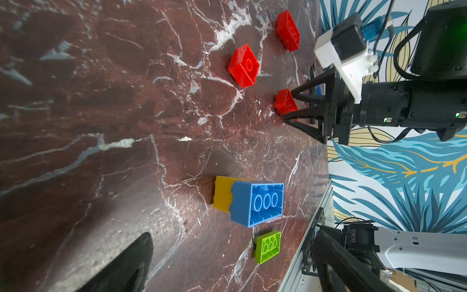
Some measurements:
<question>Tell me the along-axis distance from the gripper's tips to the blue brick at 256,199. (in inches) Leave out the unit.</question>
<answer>1.9</answer>
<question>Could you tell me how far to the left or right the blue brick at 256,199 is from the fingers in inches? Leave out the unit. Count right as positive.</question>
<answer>0.8</answer>
